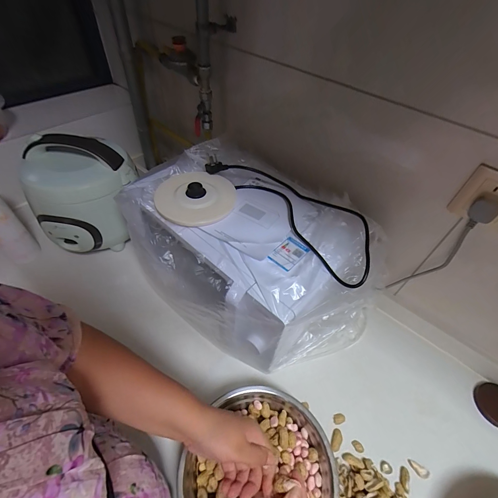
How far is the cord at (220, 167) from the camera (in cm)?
52.3
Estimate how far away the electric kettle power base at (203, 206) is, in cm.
52.5
